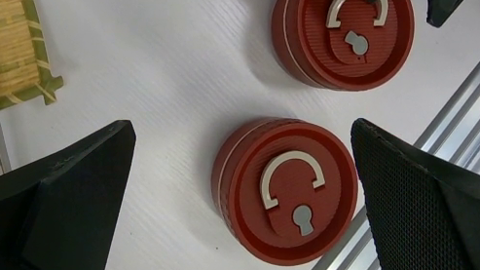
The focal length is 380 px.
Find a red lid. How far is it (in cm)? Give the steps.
Position in the image: (284, 176)
Opposite edges: (232, 134), (338, 239)
Span in pixels = sqrt((338 - 232)**2 + (239 - 134)**2) = 149 px
True span ~ 12.3 cm
Distance = focal length * true span / span in pixels = 380 * 12.3 / 149 = 31.4 cm
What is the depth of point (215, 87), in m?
0.35
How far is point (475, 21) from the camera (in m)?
0.44
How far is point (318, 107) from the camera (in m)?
0.38
